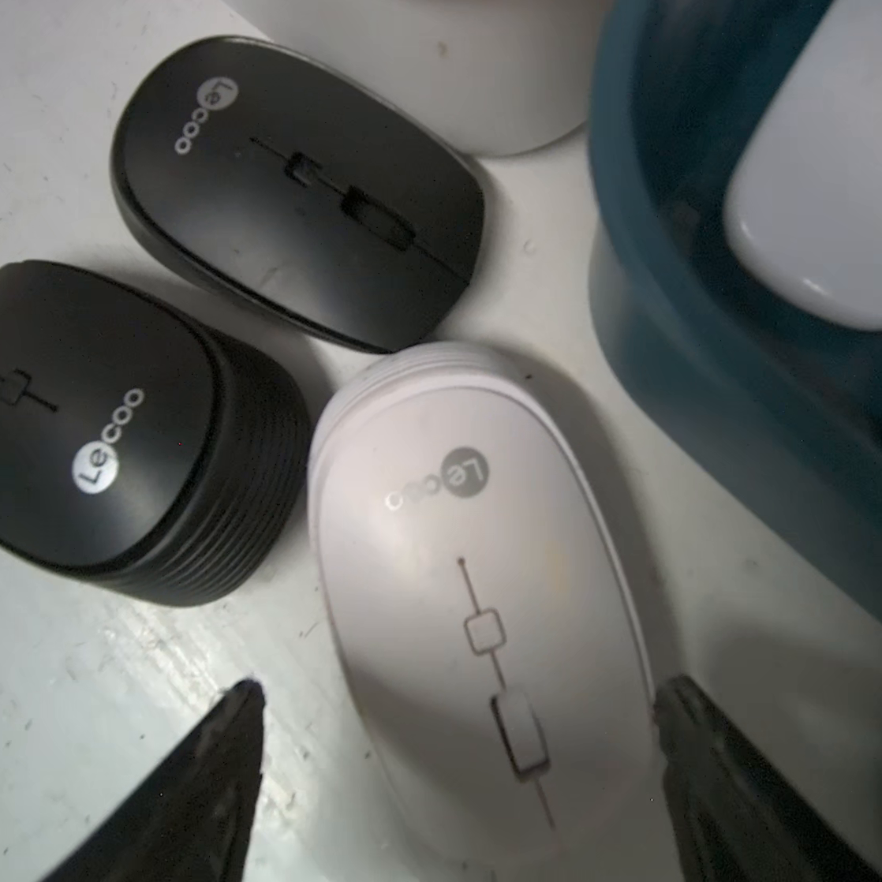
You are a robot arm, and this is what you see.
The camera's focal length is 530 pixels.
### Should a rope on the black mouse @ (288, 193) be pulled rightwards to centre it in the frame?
Yes

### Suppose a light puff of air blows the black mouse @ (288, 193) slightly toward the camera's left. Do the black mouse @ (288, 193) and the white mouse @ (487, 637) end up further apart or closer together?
Further apart

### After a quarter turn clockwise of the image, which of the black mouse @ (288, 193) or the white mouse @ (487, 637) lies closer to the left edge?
The white mouse

